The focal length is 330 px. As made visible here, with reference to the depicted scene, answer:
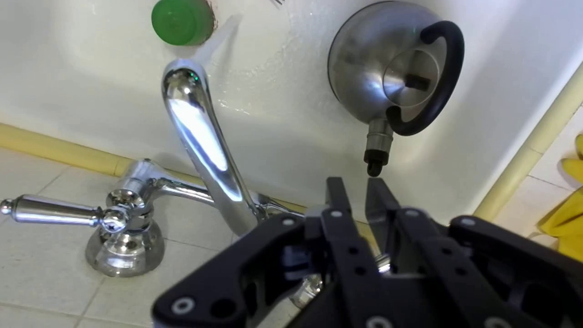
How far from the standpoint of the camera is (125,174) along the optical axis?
28.9cm

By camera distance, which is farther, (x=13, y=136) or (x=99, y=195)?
(x=13, y=136)

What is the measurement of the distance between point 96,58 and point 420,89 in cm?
49.1

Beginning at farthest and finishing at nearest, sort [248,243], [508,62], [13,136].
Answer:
[508,62] → [13,136] → [248,243]

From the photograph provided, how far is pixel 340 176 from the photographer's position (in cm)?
62.0

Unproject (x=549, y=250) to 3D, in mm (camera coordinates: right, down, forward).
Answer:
(81, 27, 106)

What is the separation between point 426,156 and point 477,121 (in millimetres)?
111

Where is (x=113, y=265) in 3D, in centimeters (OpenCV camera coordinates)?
(-17.0, 9.4, 31.5)

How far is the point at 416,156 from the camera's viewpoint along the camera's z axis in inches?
24.98

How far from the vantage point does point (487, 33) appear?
0.532 m

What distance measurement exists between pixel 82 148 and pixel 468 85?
602 mm

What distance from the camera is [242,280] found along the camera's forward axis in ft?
0.303

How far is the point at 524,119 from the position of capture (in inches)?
18.72

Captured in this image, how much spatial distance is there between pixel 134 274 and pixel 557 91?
22.00 inches

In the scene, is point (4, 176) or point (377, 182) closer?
point (377, 182)

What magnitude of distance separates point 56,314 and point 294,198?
34.3 cm

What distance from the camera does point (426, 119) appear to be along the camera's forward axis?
1.262ft

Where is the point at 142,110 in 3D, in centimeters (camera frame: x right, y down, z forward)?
(-25.5, -9.2, 56.3)

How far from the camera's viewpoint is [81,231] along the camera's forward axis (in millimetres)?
343

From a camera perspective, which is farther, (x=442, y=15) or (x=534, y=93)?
(x=442, y=15)

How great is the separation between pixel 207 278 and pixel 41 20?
581 mm

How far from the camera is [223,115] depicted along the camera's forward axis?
1.908 feet

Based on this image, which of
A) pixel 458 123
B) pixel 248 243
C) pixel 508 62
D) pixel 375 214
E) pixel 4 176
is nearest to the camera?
pixel 248 243
